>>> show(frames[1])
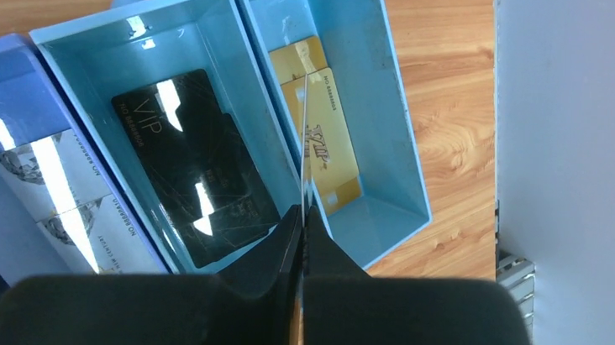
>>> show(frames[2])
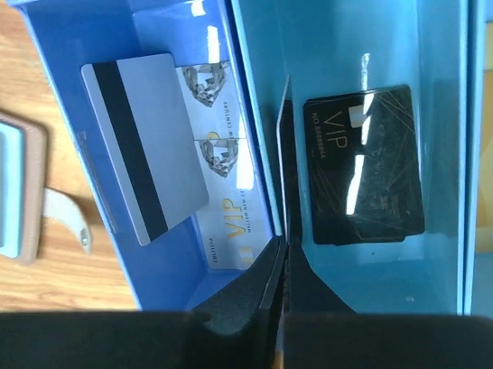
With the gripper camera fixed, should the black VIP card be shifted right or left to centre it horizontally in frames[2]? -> left
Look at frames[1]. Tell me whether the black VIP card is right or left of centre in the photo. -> left
